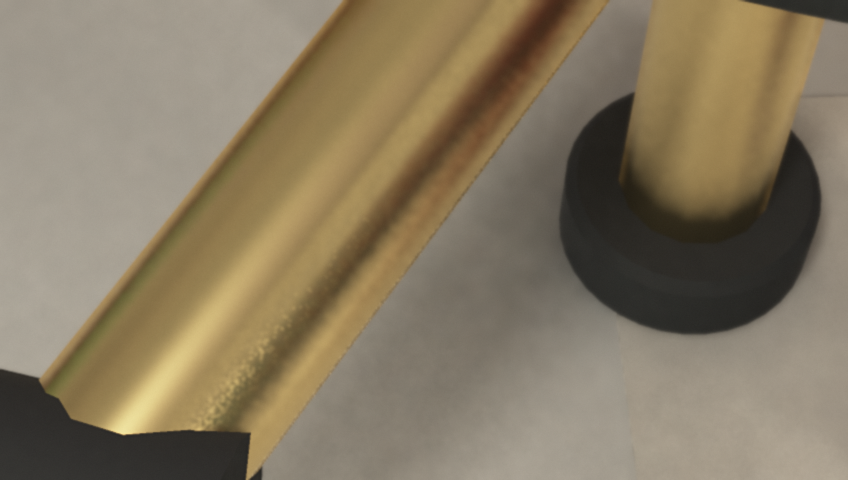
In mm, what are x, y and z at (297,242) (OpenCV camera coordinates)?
(-30, 1, 450)

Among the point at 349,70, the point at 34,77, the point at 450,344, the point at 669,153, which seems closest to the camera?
the point at 349,70

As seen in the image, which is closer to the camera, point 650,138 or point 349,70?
point 349,70

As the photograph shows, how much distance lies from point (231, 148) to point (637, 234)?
0.820 ft

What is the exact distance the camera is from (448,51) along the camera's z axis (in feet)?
1.534

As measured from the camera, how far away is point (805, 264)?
2.371 ft

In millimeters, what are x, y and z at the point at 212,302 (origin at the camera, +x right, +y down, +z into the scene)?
(-49, 14, 443)

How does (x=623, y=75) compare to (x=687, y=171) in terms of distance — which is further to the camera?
(x=623, y=75)

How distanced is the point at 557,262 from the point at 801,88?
0.133m

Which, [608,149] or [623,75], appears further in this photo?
[623,75]

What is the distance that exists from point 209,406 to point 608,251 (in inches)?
10.77

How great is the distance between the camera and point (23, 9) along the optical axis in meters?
0.784

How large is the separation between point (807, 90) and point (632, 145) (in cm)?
13.1

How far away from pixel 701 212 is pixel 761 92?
0.231ft

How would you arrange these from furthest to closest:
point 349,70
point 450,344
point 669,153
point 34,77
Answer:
1. point 34,77
2. point 450,344
3. point 669,153
4. point 349,70

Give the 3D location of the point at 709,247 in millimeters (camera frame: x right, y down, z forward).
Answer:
(102, 3, 684)

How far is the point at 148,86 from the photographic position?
2.506 ft

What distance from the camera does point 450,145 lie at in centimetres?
46.8

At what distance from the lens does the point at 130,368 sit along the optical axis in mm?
438

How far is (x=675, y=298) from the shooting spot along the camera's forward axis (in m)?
0.681

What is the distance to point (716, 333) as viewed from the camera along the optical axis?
0.706 m

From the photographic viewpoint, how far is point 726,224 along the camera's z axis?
2.218ft

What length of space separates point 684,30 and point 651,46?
0.093ft
